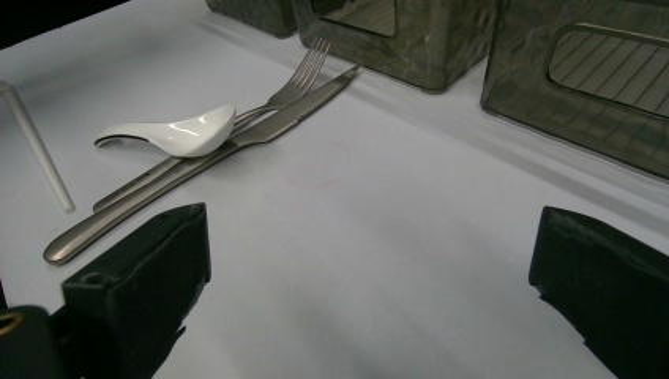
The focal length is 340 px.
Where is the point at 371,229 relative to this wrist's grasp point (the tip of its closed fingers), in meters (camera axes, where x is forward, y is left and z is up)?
(0.059, -0.010, -0.014)

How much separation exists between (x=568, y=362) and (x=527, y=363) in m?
0.014

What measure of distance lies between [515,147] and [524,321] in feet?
0.323

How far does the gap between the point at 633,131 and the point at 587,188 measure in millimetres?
33

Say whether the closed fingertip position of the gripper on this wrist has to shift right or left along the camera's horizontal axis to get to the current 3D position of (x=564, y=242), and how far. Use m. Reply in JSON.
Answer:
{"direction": "right", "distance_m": 0.041}

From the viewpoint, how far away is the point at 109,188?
0.223 meters

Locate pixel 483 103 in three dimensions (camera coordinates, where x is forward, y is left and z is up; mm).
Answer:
(212, -93, 53)

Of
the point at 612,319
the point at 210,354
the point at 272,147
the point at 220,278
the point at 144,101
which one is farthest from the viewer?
the point at 144,101

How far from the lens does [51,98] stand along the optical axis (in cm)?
31.5

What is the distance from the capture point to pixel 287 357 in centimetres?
13.8

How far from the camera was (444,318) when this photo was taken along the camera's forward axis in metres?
0.138

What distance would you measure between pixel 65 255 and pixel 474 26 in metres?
0.278

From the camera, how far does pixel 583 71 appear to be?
223 mm

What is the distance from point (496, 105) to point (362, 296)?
0.142 metres

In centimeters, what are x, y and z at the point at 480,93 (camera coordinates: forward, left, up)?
(22.6, -9.7, 6.3)

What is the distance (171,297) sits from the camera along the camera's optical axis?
0.070 meters

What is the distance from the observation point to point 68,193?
226 millimetres

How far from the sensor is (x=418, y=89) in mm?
239

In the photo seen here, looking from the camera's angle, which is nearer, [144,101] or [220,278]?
[220,278]

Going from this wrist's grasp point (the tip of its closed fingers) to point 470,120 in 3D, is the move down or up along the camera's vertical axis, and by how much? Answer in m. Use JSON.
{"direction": "up", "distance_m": 0.049}

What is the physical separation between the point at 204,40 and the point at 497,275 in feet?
1.131

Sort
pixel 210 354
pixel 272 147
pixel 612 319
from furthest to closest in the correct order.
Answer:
1. pixel 272 147
2. pixel 210 354
3. pixel 612 319

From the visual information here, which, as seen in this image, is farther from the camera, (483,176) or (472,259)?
(483,176)

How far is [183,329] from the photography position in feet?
0.497

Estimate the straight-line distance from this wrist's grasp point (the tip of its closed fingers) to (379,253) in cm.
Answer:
5.6

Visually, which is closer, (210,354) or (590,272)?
(590,272)

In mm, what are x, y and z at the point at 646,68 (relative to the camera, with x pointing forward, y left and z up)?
(214, -196, 76)
